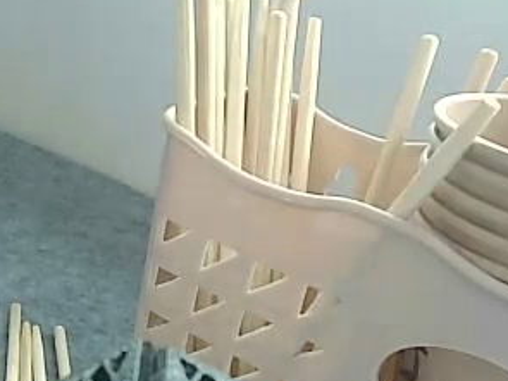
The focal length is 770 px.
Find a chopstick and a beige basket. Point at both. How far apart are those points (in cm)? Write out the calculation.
Chopstick: pixel (448, 154), depth ≈ 17.4 cm
Beige basket: pixel (371, 287), depth ≈ 19.2 cm
Gap across the image ≈ 3.4 cm
Depth gap = 19.2 - 17.4 = 1.8 cm
Distance = √(gap across the image² + depth gap²) = √(3.4² + 1.8²) = 3.8 cm
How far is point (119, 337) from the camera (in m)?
0.39
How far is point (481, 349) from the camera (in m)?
0.18
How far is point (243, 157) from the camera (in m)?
0.25
